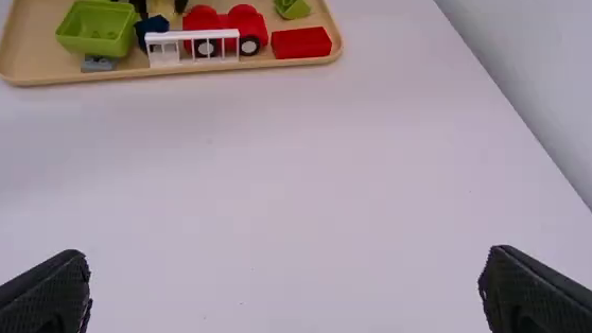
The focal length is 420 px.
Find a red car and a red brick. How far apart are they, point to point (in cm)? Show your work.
Red car: pixel (247, 29), depth: about 46.6 cm
Red brick: pixel (302, 44), depth: about 47.4 cm
Gap across the image: about 6.4 cm
Depth gap = 47.4 - 46.6 = 0.8 cm
Distance = sqrt(gap across the image^2 + depth gap^2) = sqrt(6.4^2 + 0.8^2) = 6.4 cm
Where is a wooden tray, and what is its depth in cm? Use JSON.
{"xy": [73, 82], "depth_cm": 43.0}
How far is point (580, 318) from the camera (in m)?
0.064
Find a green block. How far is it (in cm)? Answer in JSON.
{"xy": [97, 25], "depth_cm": 44.8}
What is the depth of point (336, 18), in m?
0.555
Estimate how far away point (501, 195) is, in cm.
39.8
